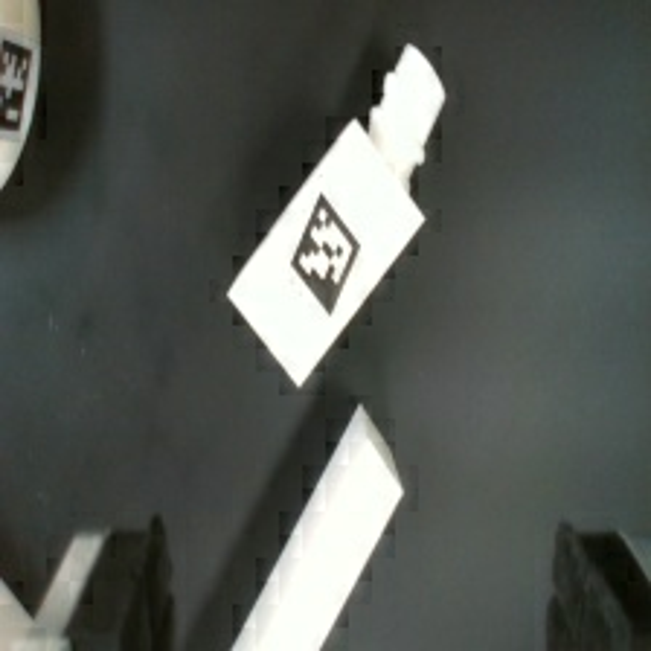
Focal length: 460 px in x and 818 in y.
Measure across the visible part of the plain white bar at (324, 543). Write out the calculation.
Physical span ≈ 4.0 cm
Edge pixels: (293, 527), (366, 565)
Span in the image = √((366 - 293)² + (565 - 527)²) = 82 px
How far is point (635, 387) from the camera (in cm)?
23.1
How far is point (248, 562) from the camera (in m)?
0.23
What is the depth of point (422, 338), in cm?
22.1
